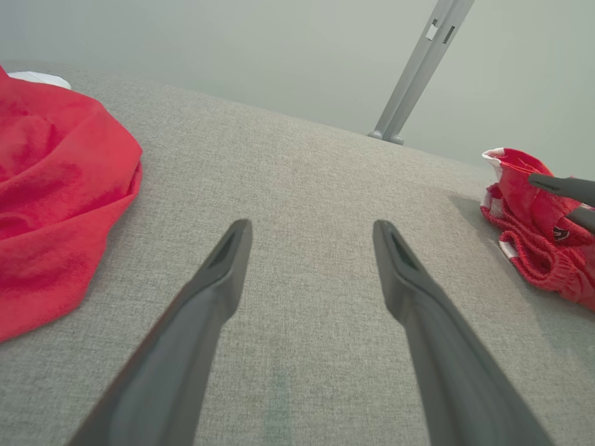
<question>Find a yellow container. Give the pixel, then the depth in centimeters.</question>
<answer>Can't see any yellow container.</answer>
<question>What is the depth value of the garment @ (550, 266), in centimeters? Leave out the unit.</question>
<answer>26.1</answer>
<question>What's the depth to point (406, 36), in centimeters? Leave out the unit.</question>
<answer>59.6</answer>
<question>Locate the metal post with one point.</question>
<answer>(414, 68)</answer>
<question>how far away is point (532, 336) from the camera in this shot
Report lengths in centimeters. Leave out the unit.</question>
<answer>23.5</answer>
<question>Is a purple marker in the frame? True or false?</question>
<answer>False.</answer>
